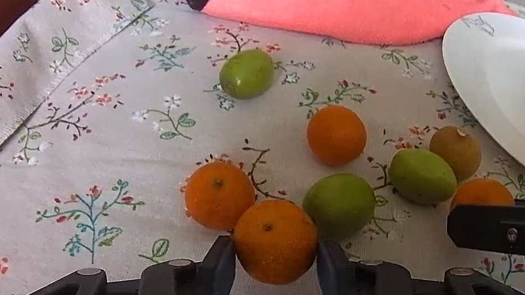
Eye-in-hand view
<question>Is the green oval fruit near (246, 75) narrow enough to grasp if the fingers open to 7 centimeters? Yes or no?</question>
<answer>Yes.</answer>
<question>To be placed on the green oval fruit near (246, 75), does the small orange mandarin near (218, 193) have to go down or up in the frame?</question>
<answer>Up.</answer>
